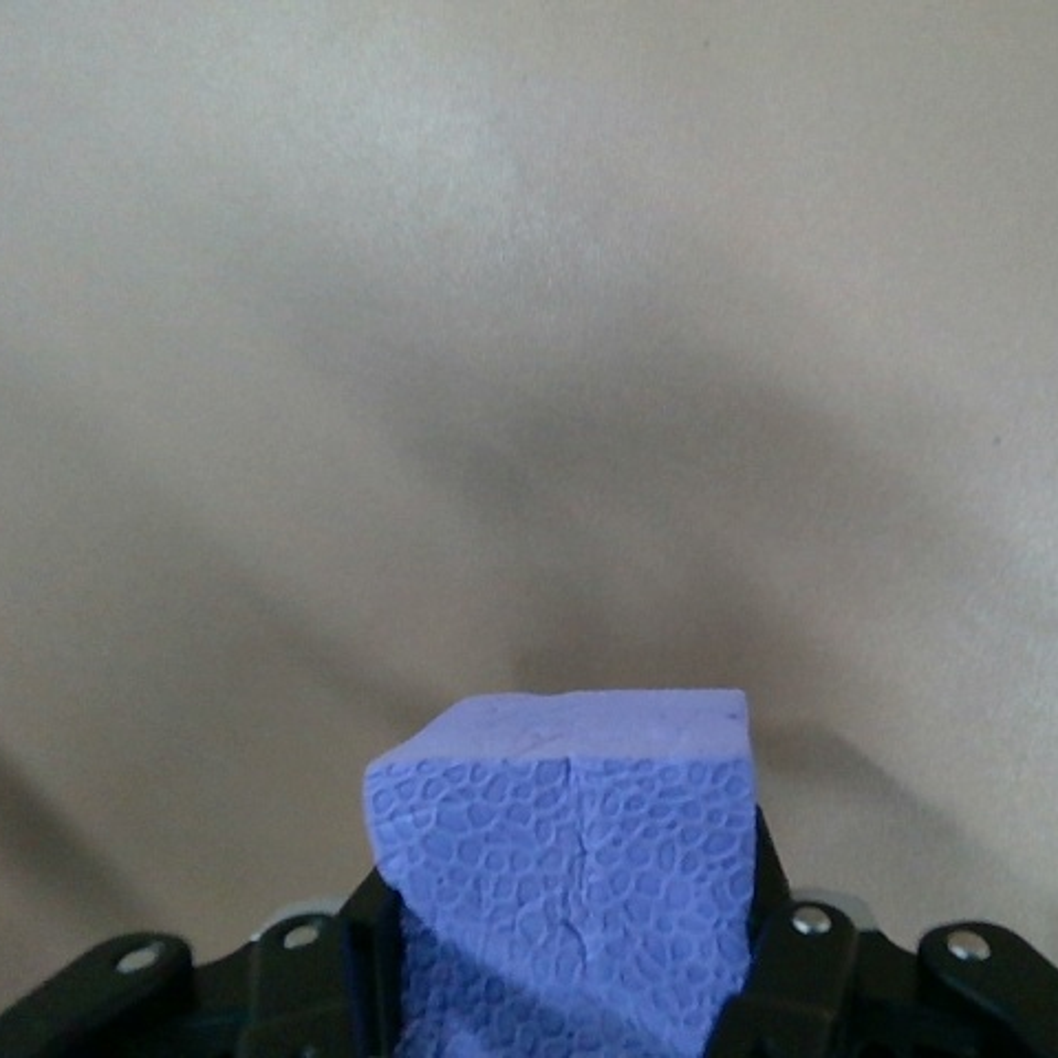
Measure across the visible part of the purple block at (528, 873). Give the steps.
Actual span ≈ 5.5 cm
Opposite edges: (382, 873), (752, 873)
Span in pixels = 752 − 382 = 370 px
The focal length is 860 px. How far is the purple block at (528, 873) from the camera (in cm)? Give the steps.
Depth = focal length × actual span / span in pixels = 860 × 5.5 / 370 = 12.8 cm
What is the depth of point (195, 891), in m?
0.248
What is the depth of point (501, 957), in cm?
12.1
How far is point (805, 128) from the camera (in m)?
0.202
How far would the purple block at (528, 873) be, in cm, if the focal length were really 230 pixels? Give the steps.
Depth = focal length × actual span / span in pixels = 230 × 5.5 / 370 = 3.4 cm
